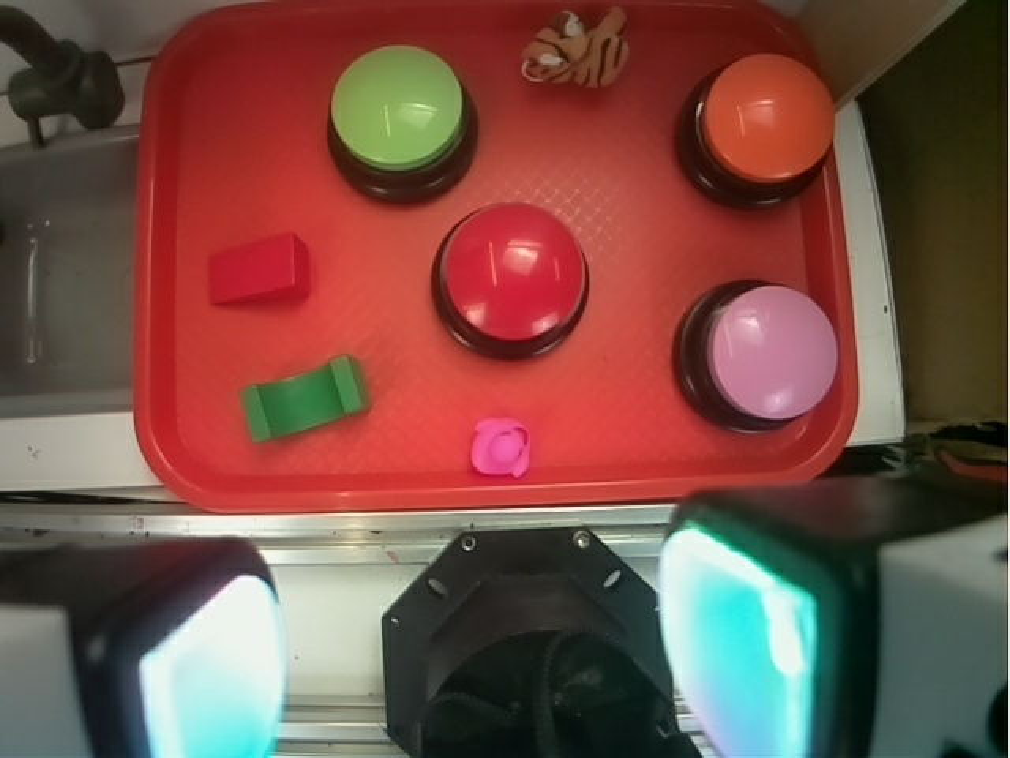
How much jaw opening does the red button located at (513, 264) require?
I'd put it at 77 mm.
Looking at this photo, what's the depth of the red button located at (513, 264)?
272 mm, roughly.
